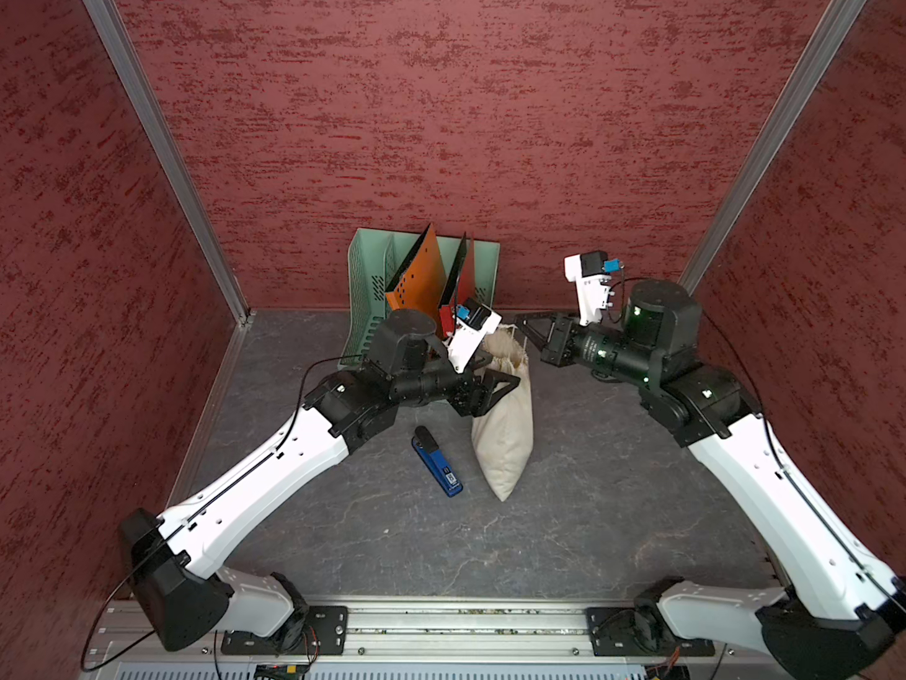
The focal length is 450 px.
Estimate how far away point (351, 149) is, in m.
0.914
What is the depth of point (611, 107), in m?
0.853
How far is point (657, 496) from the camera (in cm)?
91.4
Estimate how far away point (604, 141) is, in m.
0.902
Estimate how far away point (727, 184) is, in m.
0.978
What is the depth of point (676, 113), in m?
0.864
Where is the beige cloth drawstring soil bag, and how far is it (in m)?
(503, 432), 0.806 m
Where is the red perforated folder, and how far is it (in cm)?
(461, 288), 83.7 cm
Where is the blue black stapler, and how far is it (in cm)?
(435, 460), 91.3 cm
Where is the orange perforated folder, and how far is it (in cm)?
(423, 280), 95.6 cm
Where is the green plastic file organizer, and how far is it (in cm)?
(375, 257), 105.2 cm
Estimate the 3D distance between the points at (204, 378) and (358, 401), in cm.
76.6
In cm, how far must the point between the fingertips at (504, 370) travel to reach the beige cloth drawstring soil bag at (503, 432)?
18.4
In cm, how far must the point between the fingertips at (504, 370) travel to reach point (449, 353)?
10.1
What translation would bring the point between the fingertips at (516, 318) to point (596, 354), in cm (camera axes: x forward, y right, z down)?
-9.6, 7.9, 5.1
